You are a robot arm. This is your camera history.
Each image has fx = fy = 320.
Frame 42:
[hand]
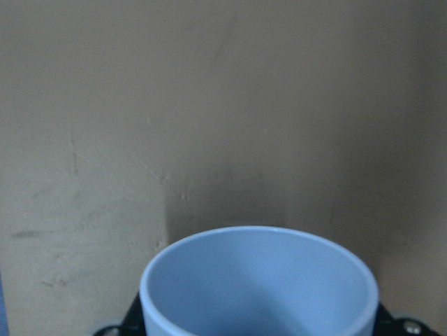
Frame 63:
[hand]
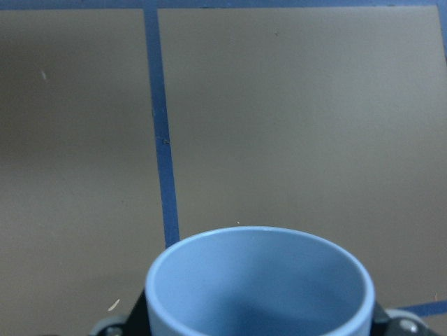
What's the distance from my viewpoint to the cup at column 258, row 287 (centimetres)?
14.4 cm
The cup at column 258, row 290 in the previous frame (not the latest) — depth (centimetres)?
14.4 cm
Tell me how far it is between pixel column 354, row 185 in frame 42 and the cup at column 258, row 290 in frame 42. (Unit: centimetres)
6.5 cm
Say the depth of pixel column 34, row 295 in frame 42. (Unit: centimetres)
15.7 cm
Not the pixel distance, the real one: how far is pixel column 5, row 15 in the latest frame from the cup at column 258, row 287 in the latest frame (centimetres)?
23.8 cm
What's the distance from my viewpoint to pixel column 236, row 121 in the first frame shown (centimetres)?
14.6 cm
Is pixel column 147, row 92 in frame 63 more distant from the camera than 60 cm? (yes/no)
No
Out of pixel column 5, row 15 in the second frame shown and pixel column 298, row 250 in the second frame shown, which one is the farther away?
Pixel column 5, row 15 in the second frame shown
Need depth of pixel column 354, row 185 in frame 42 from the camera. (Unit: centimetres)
15.2 cm
